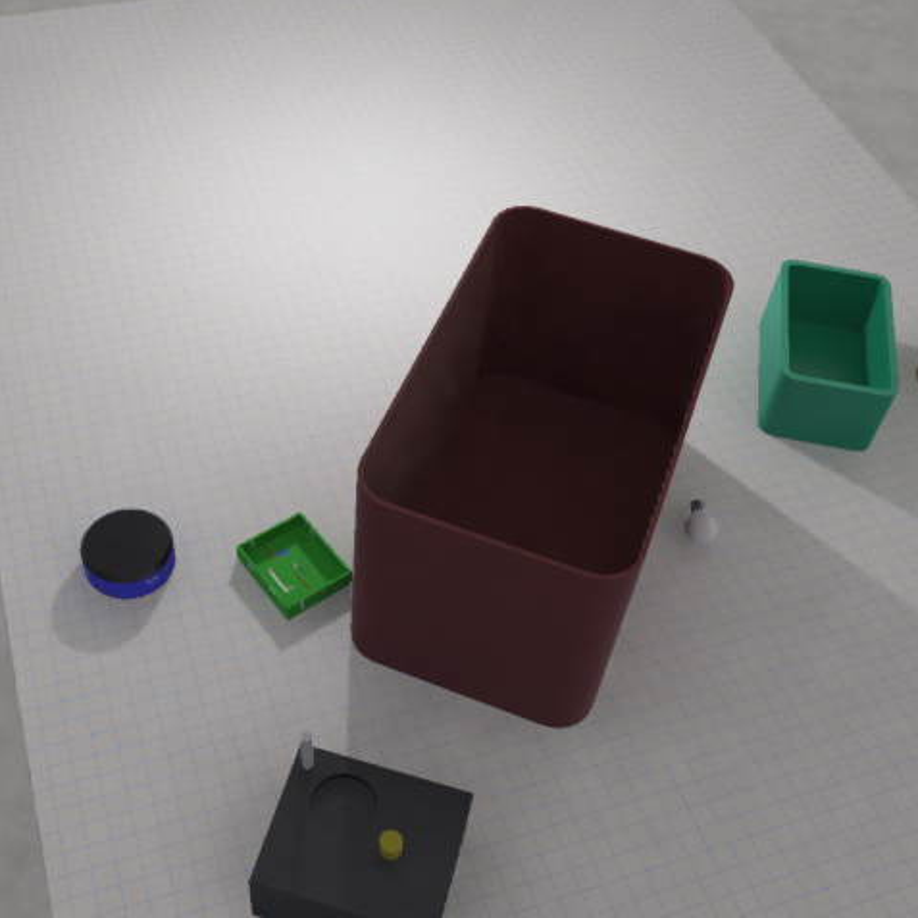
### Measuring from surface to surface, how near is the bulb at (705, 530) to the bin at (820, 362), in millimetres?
142

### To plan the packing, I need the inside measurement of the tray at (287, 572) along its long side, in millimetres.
81

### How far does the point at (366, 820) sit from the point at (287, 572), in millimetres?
289

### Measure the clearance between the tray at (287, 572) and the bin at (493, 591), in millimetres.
17

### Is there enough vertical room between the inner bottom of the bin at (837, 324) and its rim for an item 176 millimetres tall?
nope

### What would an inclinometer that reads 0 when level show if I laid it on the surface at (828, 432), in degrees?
90

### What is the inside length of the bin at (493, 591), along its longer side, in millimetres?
386

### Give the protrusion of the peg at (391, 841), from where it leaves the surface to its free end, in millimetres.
14

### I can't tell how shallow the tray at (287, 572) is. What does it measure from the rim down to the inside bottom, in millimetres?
17

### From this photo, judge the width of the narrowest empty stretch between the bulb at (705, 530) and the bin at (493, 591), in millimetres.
28

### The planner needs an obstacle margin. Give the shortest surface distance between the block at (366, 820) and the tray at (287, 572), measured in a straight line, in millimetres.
159

